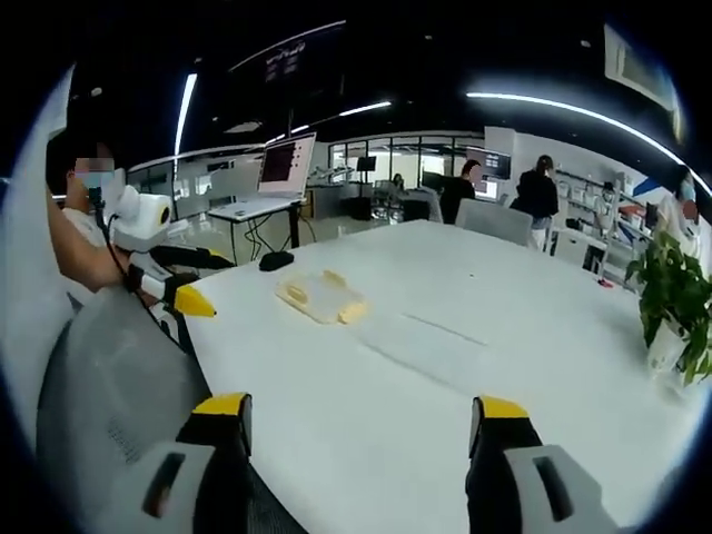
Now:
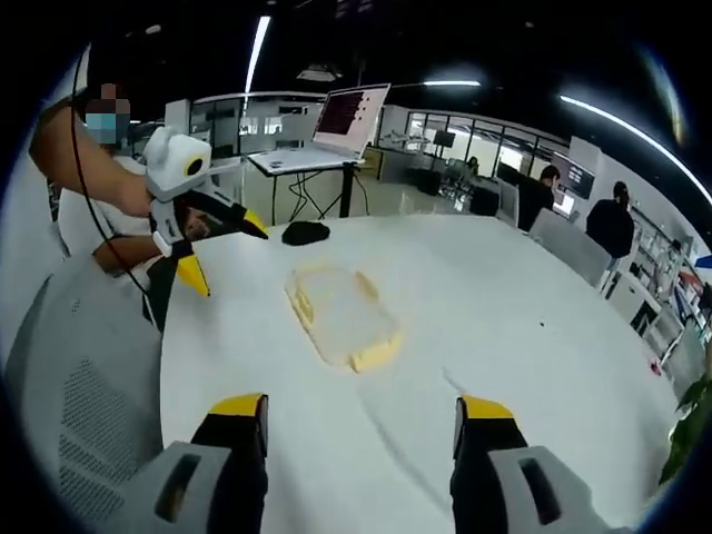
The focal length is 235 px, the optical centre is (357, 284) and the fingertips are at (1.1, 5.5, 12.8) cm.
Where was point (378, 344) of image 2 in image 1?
[355, 305]
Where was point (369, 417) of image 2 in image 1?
[364, 344]
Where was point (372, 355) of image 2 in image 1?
[353, 311]
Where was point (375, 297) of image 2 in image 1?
[343, 284]
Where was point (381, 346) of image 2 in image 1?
[357, 305]
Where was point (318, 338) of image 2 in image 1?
[312, 312]
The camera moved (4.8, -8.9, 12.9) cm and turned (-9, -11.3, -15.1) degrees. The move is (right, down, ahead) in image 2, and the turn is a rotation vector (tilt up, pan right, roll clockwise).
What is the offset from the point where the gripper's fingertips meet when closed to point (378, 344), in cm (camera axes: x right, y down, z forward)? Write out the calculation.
Match in image 1: (355, 305)
Lens distortion: small
Corrected for the turn = (355, 305) rotated by (9, 11.3, 15.1) degrees = (401, 273)
Disparity in y = 273 − 344 = -71 px
Pixels from centre = 273 − 284 = -11 px
Depth = (focal length × move down − pixels from centre × move ahead) ÷ disparity = (235 × (-8.9) − (-11) × 12.9) ÷ (-71) = (-2091.5 − (-141.9)) ÷ (-71) = -1949.6 ÷ (-71) = 27.5 cm
Right of the camera ≈ 2.5 cm
Down from the camera ≈ 7.3 cm
From the fingertips = (right, down, depth) − fingertips = (2.5, 7.3, 27.5) − (1.1, 5.5, 12.8) = (1.4, 1.8, 14.7) cm
Would closing now pinch that exact spot? no
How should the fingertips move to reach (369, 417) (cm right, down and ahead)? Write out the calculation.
Match in image 1: (364, 344)
Lens distortion: too large to triangulate
Depth by eye ≈ 20.4 cm
Right of the camera ≈ 1.2 cm
Down from the camera ≈ 13.1 cm
From the fingertips = (right, down, depth) − fingertips = (1.2, 13.1, 20.4) − (1.1, 5.5, 12.8) = (0.1, 7.6, 7.6) cm
Would closing now pinch that exact spot? no
